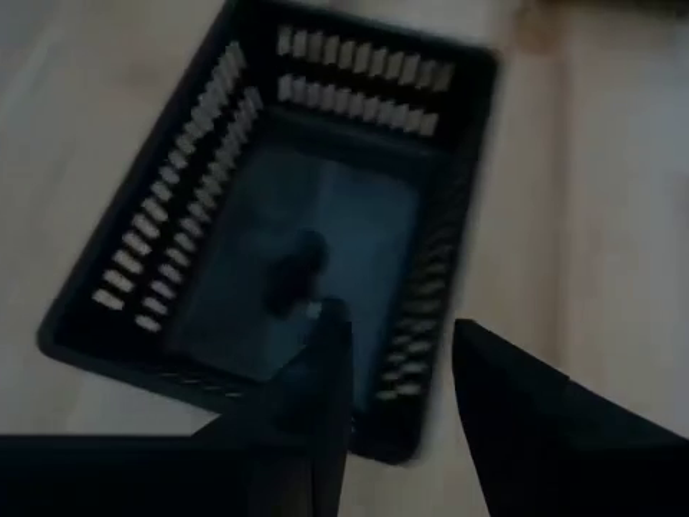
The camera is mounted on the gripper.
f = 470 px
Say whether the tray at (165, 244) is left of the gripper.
Yes.
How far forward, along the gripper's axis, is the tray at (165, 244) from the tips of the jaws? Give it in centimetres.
Approximately 6.7 centimetres.
